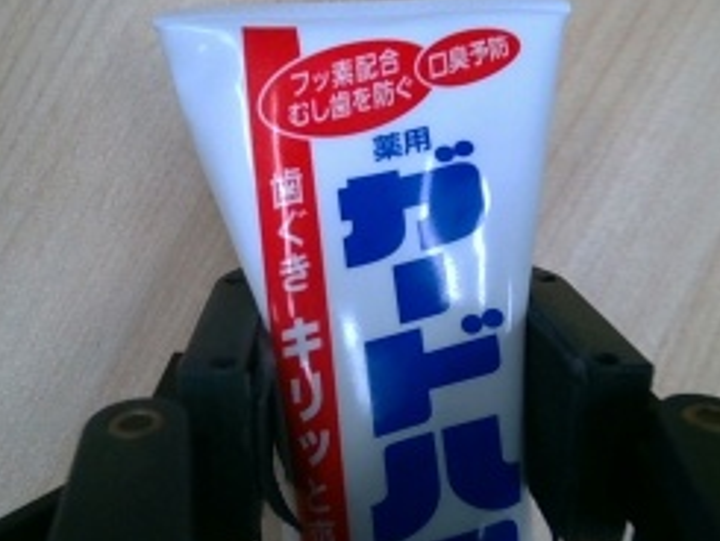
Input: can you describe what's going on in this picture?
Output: a white tube with japanese writing in blue, plus a red stripe and red ovals, sits between two black gripper fingers. behind it is a pale surface with a light wood grain look.
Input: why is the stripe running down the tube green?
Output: the stripe on the tube is actually red, not green.
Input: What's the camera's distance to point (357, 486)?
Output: Around 7.8 centimeters
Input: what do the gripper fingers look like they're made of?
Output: probably black plastic
